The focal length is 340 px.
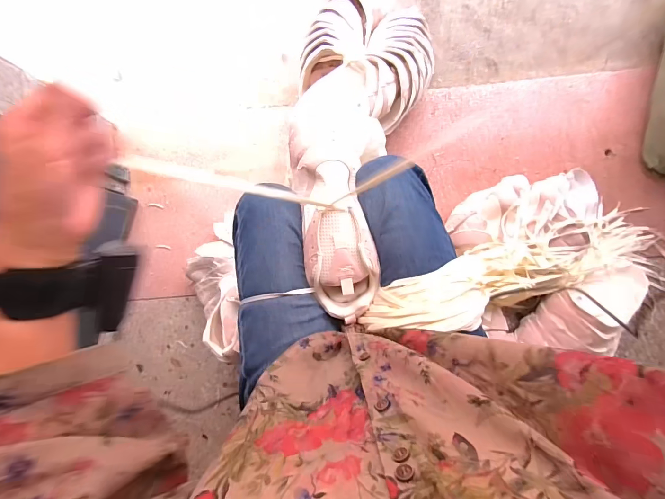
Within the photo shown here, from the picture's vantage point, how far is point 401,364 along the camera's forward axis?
333 millimetres

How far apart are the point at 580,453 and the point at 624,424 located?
3.4cm

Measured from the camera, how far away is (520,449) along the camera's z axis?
0.690 ft

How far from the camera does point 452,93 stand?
922 millimetres

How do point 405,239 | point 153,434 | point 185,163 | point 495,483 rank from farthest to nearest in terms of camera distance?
1. point 185,163
2. point 405,239
3. point 153,434
4. point 495,483

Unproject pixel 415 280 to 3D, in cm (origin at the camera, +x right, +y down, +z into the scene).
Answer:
(11.0, 4.1, 45.5)

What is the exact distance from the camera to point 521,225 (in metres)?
0.75

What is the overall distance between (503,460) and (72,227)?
0.33 metres

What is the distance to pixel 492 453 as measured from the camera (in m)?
0.21

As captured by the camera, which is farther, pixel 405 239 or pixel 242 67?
pixel 242 67

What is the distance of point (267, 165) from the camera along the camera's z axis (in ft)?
3.10

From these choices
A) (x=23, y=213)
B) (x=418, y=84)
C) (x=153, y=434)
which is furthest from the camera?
(x=418, y=84)

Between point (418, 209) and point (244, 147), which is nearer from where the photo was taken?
point (418, 209)

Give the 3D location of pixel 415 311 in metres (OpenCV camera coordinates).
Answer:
(0.106, 0.079, 0.437)

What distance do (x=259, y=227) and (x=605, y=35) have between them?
1.23 meters

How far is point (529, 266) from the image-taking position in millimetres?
744

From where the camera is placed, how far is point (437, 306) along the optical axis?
1.426 feet

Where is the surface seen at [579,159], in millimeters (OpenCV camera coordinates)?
(664, -243, 907)

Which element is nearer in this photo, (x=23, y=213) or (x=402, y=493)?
(x=402, y=493)

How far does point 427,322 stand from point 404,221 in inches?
5.33

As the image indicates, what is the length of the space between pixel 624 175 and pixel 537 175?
219 millimetres

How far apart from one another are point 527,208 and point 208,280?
755 mm

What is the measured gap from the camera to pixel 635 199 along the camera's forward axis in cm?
89.2
